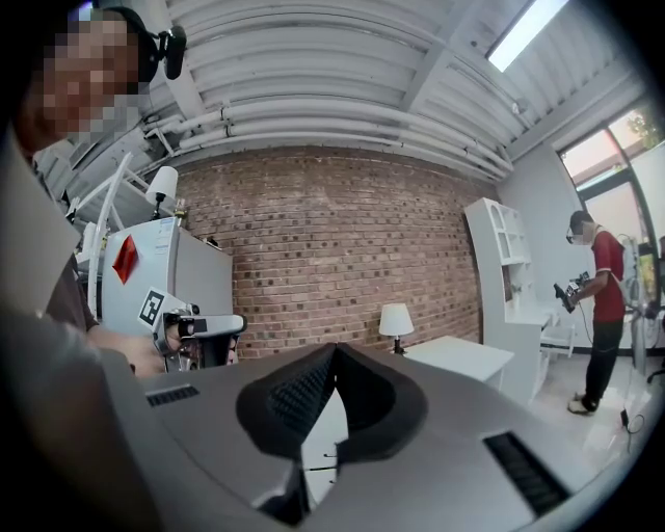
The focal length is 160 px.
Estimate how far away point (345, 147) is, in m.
1.316
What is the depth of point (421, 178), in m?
1.393
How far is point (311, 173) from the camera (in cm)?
120.2
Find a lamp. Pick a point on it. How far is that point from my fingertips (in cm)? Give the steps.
Where the fingertips would meet: pixel (325, 340), depth ≈ 10.7 cm
Lamp: pixel (396, 320), depth ≈ 86.5 cm
Forward = object depth - fingertip depth = 86.5 - 10.7 = 75.8 cm
Right of the fingertips ≈ 36.6 cm
Down from the fingertips ≈ 26.6 cm
Distance = sqrt(forward^2 + right^2 + down^2) = sqrt(75.8^2 + 36.6^2 + 26.6^2) = 88.3 cm
